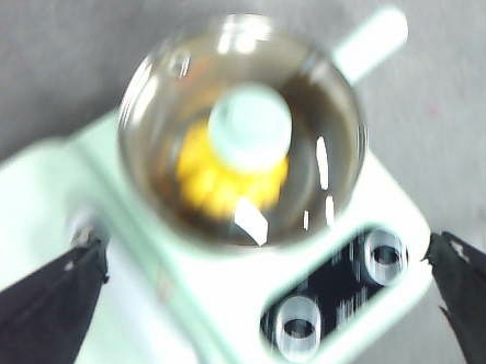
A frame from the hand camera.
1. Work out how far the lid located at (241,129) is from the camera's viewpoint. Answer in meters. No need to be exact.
0.27 meters.
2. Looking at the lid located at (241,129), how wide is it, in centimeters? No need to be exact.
Approximately 15 centimeters.
